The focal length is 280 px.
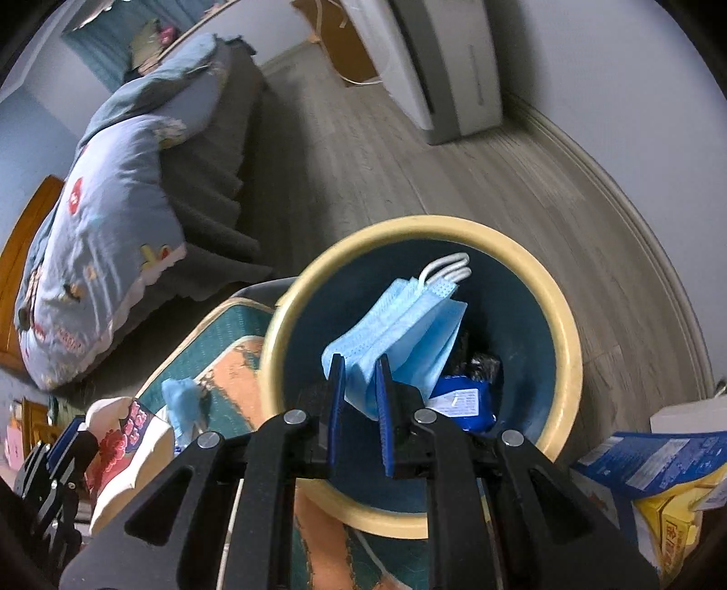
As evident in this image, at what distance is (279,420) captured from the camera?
0.071 metres

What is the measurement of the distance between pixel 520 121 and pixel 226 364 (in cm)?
83.3

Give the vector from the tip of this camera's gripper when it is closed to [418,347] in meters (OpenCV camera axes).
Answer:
(0.027, -0.013, 0.001)

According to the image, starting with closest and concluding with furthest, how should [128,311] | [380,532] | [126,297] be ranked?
[380,532] → [126,297] → [128,311]

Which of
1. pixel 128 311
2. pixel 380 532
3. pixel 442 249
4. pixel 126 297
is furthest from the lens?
pixel 128 311

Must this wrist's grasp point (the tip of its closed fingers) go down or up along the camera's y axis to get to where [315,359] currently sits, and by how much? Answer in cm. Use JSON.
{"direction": "down", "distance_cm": 2.6}

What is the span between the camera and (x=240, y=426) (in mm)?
257

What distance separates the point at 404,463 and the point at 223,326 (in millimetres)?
312

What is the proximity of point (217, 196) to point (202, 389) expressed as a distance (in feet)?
1.457

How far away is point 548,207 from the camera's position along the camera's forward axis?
45.3 cm

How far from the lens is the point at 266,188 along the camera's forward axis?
0.831 m

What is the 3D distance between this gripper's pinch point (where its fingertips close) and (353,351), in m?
0.014

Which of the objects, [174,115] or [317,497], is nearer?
[317,497]

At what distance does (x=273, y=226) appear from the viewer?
729 millimetres

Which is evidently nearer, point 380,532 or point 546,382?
point 380,532

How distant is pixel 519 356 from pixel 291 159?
2.906 feet

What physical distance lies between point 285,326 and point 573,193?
613mm

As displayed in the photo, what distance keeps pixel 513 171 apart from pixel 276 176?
0.713m

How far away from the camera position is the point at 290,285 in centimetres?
40.1

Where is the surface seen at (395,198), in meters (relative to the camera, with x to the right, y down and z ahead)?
(0.080, -0.225, 0.605)

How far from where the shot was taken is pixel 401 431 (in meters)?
0.072

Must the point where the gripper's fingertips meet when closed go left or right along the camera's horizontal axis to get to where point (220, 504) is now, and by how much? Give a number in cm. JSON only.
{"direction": "left", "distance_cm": 3.7}

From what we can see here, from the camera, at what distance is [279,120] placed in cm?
106.3

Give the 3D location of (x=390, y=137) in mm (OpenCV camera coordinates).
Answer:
(89, -457, 703)

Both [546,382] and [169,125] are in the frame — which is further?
[169,125]

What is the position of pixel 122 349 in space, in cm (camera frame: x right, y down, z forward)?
(-104.5, 22.8, 88.6)

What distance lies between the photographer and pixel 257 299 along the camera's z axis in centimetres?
35.8
